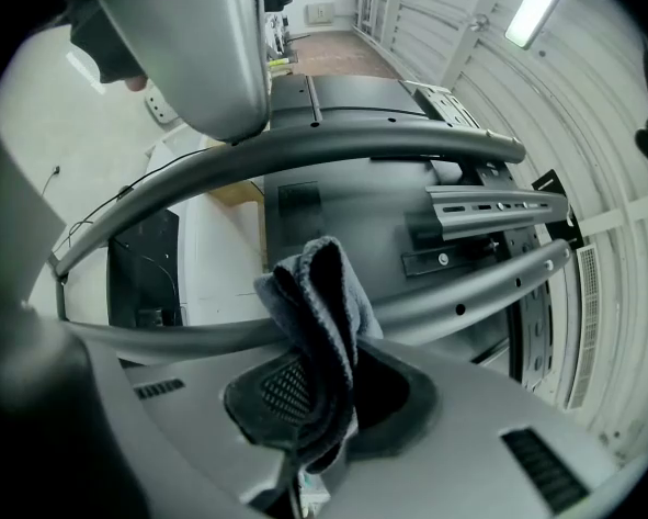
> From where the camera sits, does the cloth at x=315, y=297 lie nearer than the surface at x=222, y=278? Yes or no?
yes
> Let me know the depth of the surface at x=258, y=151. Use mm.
153 millimetres
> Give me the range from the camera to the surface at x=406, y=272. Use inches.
8.1 inches
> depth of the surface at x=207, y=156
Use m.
0.152 metres
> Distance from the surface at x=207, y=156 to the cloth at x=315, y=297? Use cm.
20.2 centimetres
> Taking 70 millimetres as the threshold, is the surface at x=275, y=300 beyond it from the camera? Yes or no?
yes
